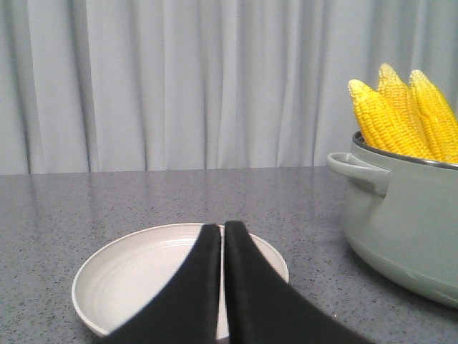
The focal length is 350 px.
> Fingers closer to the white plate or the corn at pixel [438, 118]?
The white plate
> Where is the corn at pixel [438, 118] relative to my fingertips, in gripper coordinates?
Right: 0.259 m, down: 0.041 m and forward: 0.301 m
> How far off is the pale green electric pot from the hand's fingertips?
0.246 m
